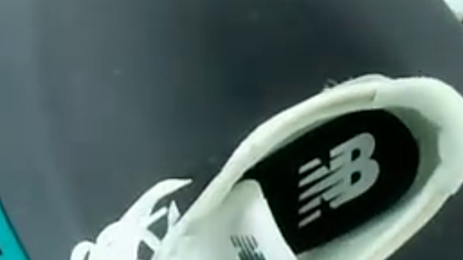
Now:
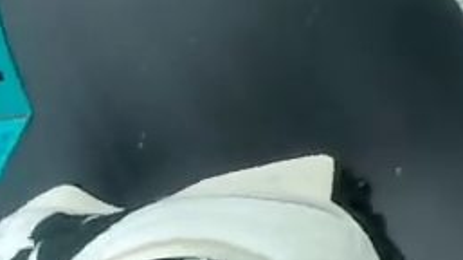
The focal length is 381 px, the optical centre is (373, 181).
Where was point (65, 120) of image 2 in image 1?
out of view
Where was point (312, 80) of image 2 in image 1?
out of view
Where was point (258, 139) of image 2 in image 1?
out of view
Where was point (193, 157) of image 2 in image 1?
out of view
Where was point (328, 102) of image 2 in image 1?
out of view
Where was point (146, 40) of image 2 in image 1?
hidden
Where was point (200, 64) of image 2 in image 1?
out of view
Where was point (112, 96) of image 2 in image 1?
out of view
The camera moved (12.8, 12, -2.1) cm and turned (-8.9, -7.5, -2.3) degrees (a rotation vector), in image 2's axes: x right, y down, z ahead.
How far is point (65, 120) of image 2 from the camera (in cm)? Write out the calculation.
Same point in image 1: out of view, so can't triangulate
Depth ≈ 28.7 cm
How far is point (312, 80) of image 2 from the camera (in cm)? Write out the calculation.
Same point in image 1: out of view, so can't triangulate
Depth ≈ 28.7 cm
